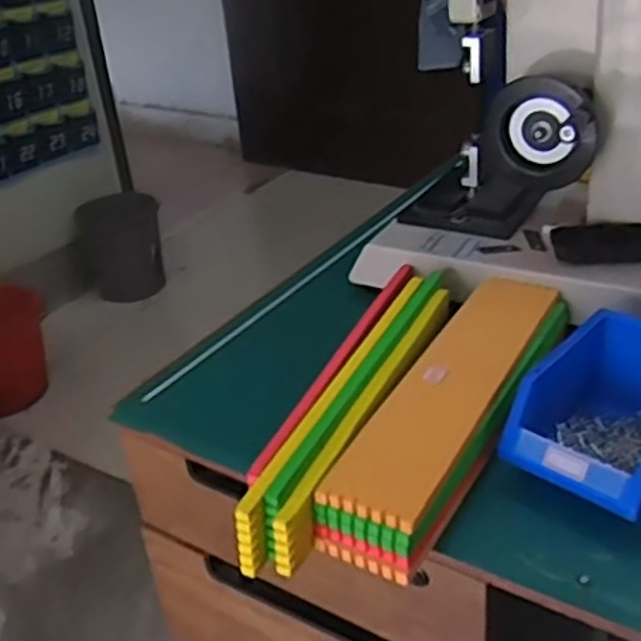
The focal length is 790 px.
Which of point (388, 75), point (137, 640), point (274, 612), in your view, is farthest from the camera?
point (388, 75)

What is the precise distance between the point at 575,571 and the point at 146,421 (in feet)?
1.419

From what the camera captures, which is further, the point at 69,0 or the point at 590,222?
the point at 69,0

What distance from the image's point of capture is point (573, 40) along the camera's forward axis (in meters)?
0.804

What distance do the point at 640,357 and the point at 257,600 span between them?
447 mm

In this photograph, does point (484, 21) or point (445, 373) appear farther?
point (484, 21)

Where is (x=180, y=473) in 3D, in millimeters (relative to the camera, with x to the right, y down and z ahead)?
(-135, 148, 806)

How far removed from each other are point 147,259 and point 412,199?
1786 millimetres

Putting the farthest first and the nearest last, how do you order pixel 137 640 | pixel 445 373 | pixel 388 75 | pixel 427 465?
pixel 388 75 > pixel 137 640 > pixel 445 373 > pixel 427 465

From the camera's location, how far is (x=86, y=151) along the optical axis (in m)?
2.529

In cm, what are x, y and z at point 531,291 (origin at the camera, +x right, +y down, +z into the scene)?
(22.2, -3.0, 82.1)

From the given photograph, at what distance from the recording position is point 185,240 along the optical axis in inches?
109.66

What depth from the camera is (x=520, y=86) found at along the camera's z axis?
816 mm

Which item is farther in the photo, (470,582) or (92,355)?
(92,355)

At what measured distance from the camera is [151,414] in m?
0.822

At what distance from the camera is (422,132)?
2.704 m

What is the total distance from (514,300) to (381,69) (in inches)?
81.95

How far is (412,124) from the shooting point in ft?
8.920

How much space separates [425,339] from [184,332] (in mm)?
1754

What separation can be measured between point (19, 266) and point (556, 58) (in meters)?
1.982

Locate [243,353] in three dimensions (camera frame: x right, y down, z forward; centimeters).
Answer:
(-8.2, 3.5, 87.9)

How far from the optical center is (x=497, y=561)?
618 mm

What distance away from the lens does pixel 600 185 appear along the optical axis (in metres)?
0.849
